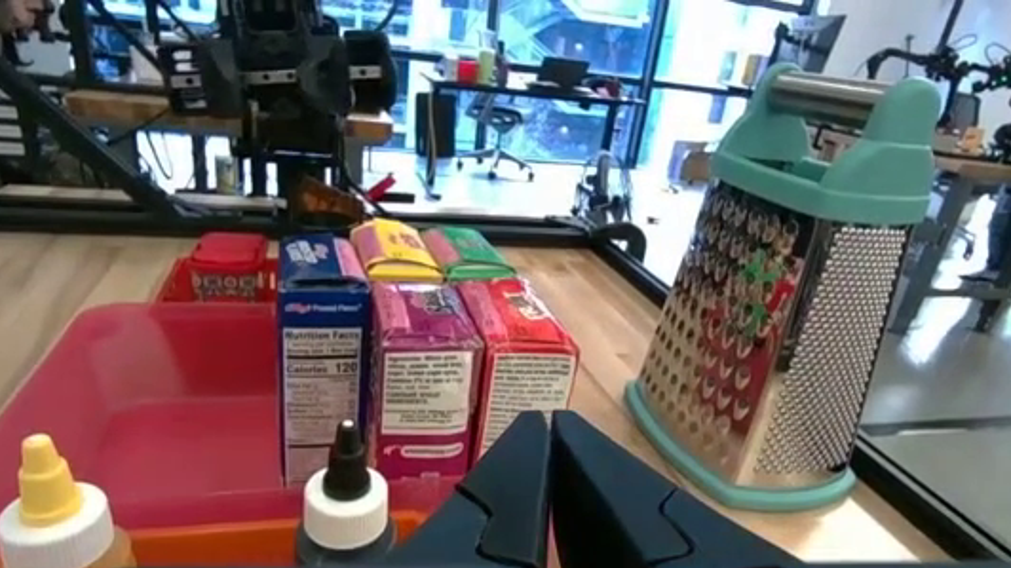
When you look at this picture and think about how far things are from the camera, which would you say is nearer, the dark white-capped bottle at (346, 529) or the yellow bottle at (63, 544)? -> The yellow bottle.
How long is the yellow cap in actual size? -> Approximately 2.3 cm.
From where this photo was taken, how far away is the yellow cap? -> Approximately 16.9 cm.
